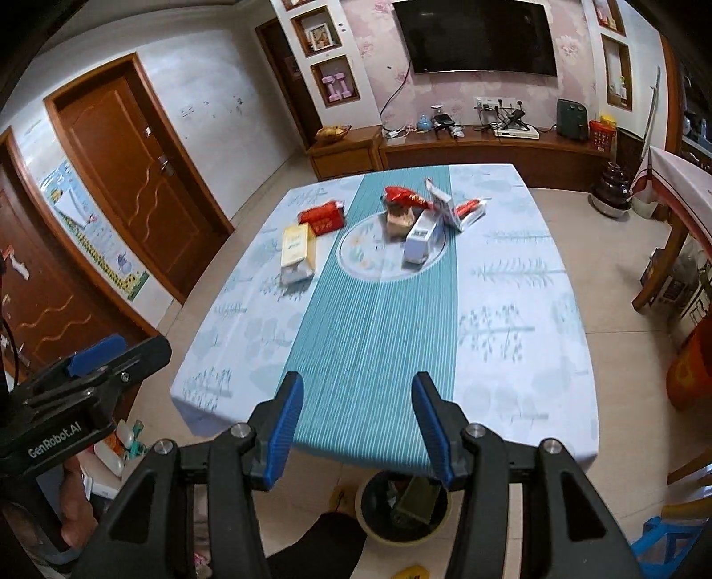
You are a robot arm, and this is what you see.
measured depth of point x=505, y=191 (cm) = 48
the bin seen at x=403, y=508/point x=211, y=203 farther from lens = point x=211, y=203
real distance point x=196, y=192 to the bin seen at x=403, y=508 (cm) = 254
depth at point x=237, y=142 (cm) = 221
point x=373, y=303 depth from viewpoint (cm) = 39
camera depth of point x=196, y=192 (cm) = 191
